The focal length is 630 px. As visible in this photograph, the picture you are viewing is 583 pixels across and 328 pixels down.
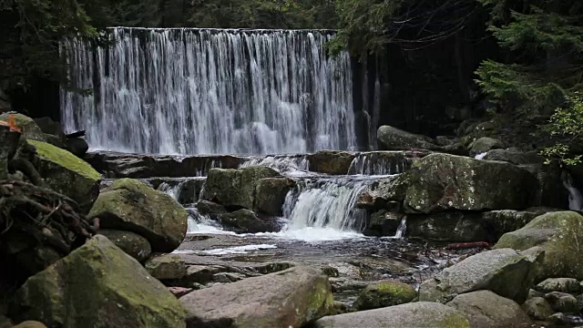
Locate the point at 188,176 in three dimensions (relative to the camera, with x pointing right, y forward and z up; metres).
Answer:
(-2.98, 18.17, -0.35)

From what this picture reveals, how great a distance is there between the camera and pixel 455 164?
12477mm

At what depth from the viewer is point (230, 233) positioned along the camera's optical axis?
13.5 meters

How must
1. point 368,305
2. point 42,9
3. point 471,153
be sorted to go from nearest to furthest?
point 368,305 < point 42,9 < point 471,153

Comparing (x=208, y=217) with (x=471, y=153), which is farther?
(x=471, y=153)

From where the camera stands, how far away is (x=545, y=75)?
506 inches

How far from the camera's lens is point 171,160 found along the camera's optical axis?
1827 centimetres

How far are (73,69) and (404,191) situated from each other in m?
14.9

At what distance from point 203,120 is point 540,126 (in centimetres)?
1467

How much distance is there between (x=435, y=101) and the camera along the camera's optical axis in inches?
989

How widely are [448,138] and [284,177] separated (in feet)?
30.0

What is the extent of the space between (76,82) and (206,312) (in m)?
19.6

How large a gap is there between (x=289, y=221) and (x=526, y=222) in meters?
5.20

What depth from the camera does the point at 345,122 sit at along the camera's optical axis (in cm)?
2561

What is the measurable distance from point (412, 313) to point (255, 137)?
1907 cm

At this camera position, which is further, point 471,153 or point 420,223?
point 471,153

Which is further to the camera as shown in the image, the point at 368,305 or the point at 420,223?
the point at 420,223

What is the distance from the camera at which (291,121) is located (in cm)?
2498

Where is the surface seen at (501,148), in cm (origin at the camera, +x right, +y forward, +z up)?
(564, 1697, 43)

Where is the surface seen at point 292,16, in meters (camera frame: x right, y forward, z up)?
(0.07, 34.31, 7.99)

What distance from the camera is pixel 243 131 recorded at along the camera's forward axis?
2452 centimetres

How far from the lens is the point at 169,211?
8.40m

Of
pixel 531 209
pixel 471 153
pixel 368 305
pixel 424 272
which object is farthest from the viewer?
pixel 471 153
